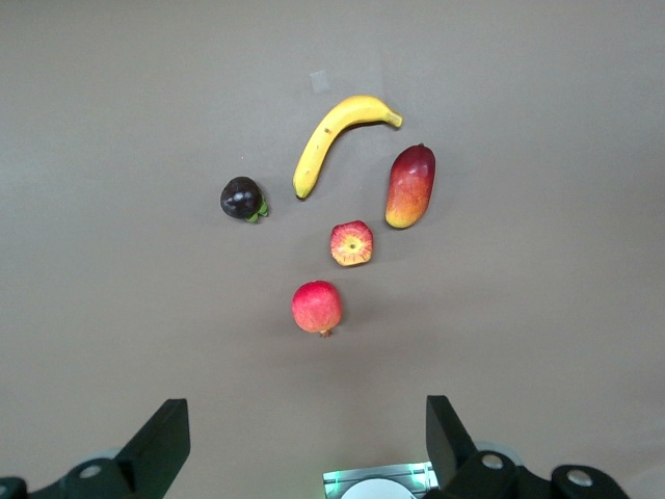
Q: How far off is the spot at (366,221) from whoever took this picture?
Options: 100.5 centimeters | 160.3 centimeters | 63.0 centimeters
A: 63.0 centimeters
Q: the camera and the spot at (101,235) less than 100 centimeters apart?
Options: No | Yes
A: Yes
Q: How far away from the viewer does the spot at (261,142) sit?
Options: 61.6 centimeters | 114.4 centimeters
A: 61.6 centimeters
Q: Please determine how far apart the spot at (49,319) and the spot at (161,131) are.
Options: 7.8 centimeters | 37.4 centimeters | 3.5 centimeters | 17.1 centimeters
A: 37.4 centimeters
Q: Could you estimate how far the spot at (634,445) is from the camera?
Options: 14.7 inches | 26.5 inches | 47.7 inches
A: 26.5 inches
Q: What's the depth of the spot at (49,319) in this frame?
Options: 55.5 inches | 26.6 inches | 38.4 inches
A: 26.6 inches
